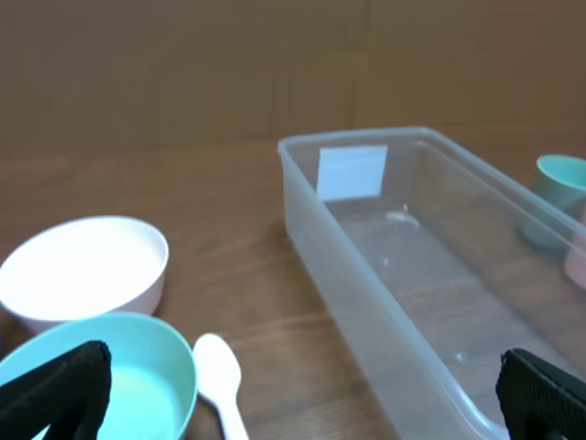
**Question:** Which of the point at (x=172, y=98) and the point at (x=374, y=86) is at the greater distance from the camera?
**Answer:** The point at (x=374, y=86).

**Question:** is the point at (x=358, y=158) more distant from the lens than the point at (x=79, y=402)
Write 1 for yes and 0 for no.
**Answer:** 1

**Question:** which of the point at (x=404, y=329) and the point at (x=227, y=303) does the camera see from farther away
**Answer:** The point at (x=227, y=303).

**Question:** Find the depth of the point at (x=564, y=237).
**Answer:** Roughly 301 mm.

